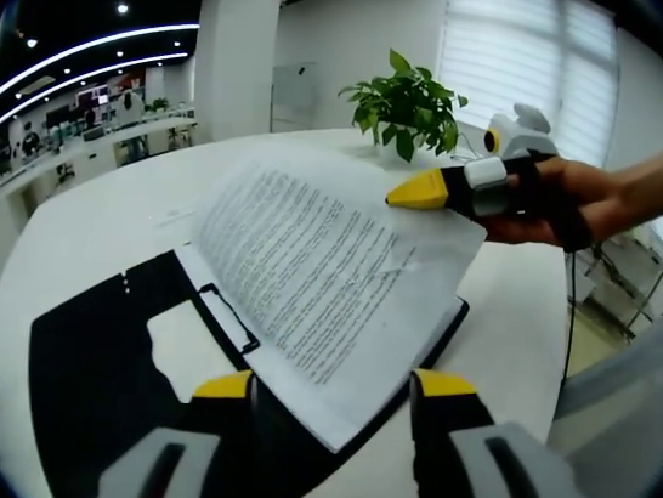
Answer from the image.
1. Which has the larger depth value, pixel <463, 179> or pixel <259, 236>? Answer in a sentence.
The farther one is pixel <259, 236>.
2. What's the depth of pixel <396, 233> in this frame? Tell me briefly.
Roughly 0.199 meters.
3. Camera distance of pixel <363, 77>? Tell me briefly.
2.334 meters or so.
